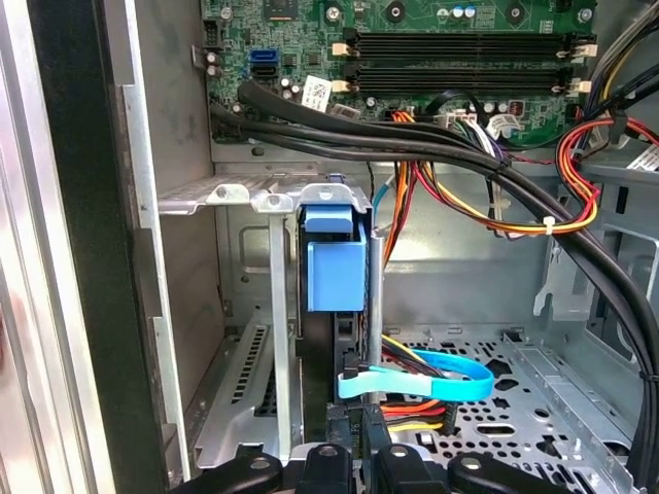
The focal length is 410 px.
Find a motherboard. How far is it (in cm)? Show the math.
Location: (387, 56)
Edge pixels: (208, 72), (584, 72)
Size in the image = 584 − 208 = 376 px
Actual size ≈ 23.2 cm
Depth = focal length × actual size ÷ size in the image = 410 × 23.2 ÷ 376 = 25.3 cm
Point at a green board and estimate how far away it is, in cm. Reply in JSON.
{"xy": [303, 38], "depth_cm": 25.4}
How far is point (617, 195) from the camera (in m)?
0.24
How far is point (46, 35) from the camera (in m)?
0.11
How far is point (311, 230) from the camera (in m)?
0.14
